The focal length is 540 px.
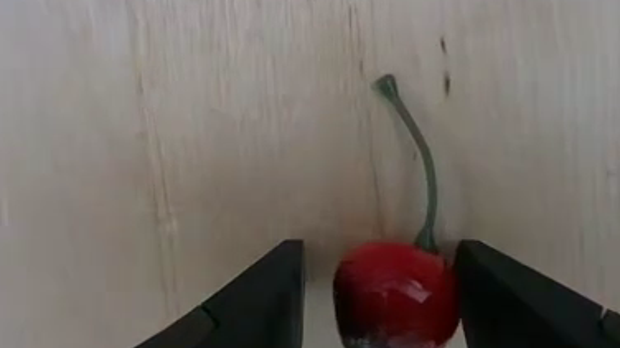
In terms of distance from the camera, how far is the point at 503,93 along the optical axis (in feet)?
0.319

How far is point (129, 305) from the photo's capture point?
0.109 m

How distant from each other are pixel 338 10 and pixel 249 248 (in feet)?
0.159

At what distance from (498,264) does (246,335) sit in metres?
0.045

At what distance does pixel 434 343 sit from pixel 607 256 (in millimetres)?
40

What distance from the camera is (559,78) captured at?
0.315 feet

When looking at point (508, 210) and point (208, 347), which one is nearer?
point (208, 347)

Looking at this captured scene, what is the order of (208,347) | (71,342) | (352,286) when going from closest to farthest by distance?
(208,347)
(352,286)
(71,342)

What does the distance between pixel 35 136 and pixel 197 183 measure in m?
0.033

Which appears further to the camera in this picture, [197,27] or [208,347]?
[197,27]

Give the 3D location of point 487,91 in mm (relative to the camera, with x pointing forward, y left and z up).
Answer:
(97, -33, 15)

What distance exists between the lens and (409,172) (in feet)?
0.331

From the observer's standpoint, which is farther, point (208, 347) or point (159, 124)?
point (159, 124)

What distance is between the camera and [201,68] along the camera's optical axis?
0.100 meters

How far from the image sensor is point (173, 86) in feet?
0.332

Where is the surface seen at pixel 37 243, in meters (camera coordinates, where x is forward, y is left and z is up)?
(0.108, 0.055, -0.014)

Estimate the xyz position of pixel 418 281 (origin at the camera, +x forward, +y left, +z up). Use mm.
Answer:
(89, -18, -18)

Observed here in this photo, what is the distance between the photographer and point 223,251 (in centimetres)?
10.6

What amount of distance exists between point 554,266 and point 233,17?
0.254ft

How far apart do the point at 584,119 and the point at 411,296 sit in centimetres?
4.6

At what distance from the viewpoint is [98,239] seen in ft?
0.353

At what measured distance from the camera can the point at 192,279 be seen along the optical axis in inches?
4.24

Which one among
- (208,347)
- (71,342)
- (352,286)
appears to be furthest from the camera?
(71,342)
